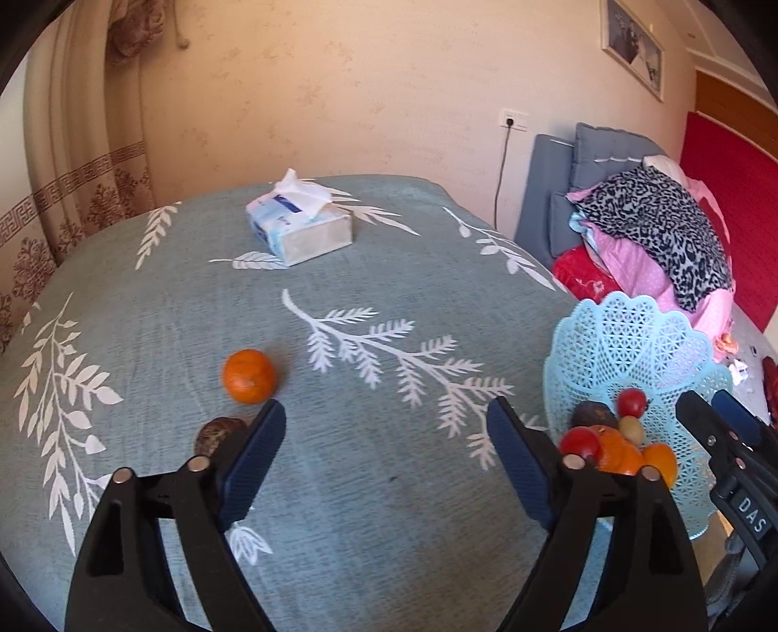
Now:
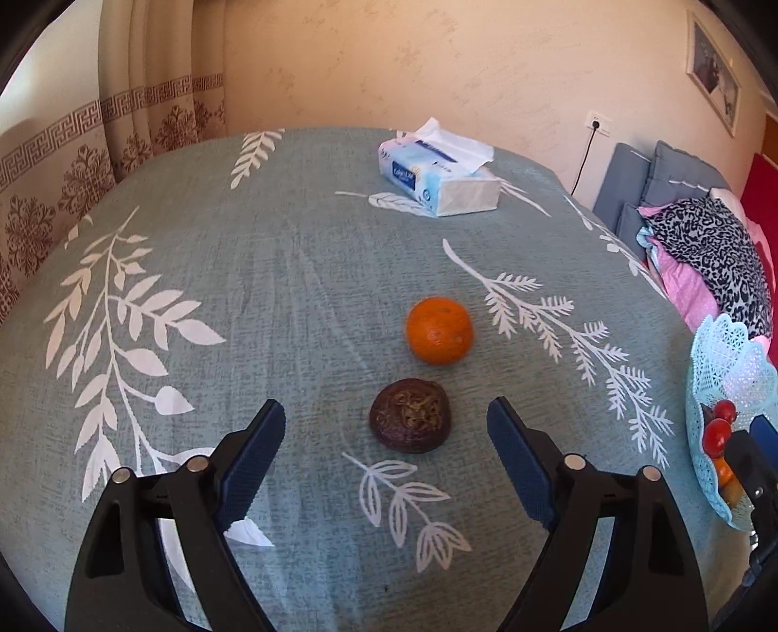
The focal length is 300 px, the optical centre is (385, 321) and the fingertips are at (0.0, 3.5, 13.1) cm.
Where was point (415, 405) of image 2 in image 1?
[213, 436]
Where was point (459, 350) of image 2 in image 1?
[257, 391]
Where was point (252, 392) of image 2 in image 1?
[136, 434]
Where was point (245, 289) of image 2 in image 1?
[135, 359]
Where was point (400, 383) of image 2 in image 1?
[212, 421]
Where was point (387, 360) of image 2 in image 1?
[218, 404]
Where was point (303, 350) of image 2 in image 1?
[166, 401]
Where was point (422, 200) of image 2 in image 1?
[277, 253]
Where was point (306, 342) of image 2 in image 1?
[168, 396]
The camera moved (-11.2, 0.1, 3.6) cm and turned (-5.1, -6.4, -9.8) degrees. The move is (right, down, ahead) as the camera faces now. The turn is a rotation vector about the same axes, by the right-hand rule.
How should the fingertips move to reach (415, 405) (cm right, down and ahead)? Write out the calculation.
Same point in image 1: (213, 436)
Lens distortion: too large to triangulate
Estimated depth ≈ 13.4 cm
Right of the camera ≈ 1.4 cm
Down from the camera ≈ 3.9 cm
Offset = (right, down, depth) − fingertips = (1.4, 3.9, 13.4) − (0.0, 3.5, 13.1) = (1.4, 0.4, 0.3) cm
Between the fingers? yes
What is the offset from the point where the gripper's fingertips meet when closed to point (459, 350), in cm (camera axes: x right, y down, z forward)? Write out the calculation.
Same point in image 1: (257, 391)
Lens distortion: too large to triangulate
Estimated depth ≈ 16.2 cm
Right of the camera = (x − centre x) × depth ÷ focal length = (459 − 385) × 16.2 ÷ 300 = 4.0 cm
Down from the camera = (y − centre y) × depth ÷ focal length = (350 − 321) × 16.2 ÷ 300 = 1.6 cm
Offset = (right, down, depth) − fingertips = (4.0, 1.6, 16.2) − (0.0, 3.5, 13.1) = (4.0, -1.9, 3.1) cm
Between the fingers? no
